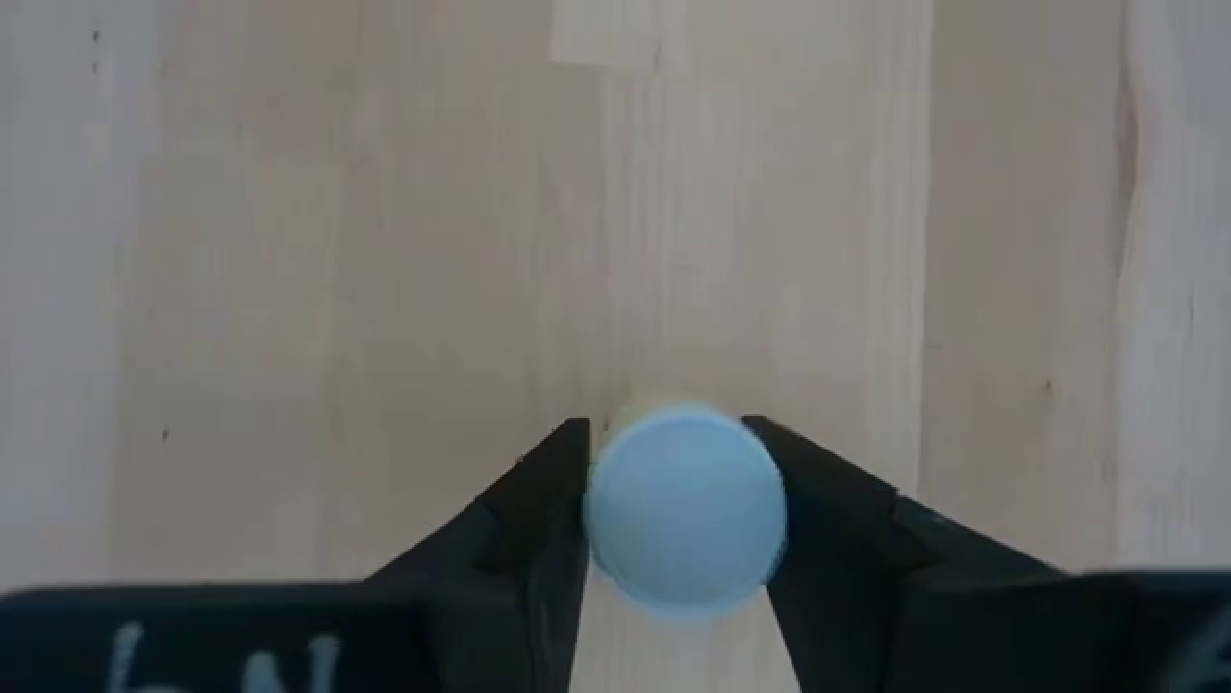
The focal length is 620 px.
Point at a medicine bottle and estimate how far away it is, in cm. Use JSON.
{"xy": [685, 509], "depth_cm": 8.1}
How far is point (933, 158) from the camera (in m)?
0.152
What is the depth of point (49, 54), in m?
0.150
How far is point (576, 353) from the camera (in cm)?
14.8
